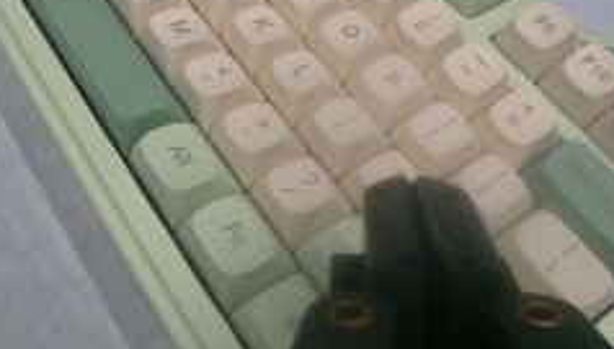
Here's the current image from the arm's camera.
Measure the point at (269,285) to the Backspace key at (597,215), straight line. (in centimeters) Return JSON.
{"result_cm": 7.6}

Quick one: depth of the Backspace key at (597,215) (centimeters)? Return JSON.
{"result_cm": 12.2}

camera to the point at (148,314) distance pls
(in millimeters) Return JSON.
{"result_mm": 139}

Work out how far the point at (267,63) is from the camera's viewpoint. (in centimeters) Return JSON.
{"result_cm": 14.9}

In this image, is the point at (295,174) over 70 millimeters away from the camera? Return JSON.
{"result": true}

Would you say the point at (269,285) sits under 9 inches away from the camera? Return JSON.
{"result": true}

